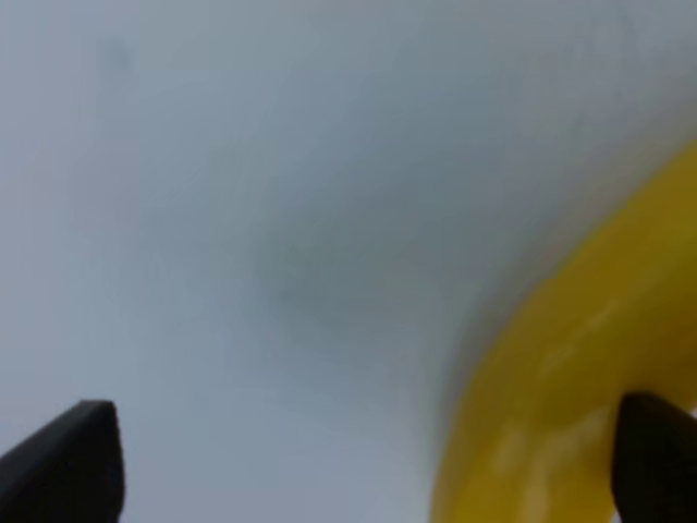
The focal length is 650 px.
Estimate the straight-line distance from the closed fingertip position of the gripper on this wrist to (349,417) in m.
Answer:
0.049

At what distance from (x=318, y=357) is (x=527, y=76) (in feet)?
0.266

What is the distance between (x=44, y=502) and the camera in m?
0.093

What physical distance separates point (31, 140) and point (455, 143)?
97mm

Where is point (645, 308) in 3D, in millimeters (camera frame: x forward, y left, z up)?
(125, -56, -8)

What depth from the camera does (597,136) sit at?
142 mm

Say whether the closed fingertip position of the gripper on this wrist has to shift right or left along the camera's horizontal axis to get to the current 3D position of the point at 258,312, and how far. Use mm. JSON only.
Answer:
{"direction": "left", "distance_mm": 26}

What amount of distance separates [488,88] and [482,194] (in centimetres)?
2.3

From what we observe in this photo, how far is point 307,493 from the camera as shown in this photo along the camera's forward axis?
176 mm

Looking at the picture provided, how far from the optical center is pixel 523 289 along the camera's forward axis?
0.152m

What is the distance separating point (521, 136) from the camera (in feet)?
0.470

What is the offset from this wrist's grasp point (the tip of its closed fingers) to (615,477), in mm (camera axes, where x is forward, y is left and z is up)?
(0, -44, -8)

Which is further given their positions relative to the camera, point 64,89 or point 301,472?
point 301,472

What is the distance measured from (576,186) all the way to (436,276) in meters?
0.037

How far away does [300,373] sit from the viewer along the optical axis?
16.5 centimetres

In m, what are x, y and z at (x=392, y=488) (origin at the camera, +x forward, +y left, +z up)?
(0.172, -0.012, -0.058)

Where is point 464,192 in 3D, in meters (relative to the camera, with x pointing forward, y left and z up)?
(0.148, -0.027, 0.017)

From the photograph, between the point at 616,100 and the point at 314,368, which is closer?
the point at 616,100

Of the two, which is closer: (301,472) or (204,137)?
(204,137)

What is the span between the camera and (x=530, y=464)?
0.134 metres

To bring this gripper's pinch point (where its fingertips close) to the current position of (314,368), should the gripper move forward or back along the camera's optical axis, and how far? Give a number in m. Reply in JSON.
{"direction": "forward", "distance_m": 0.045}

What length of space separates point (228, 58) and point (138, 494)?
118 millimetres

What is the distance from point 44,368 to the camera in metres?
0.171

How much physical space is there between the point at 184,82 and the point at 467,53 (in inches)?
2.43

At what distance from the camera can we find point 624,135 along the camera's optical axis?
0.464 ft
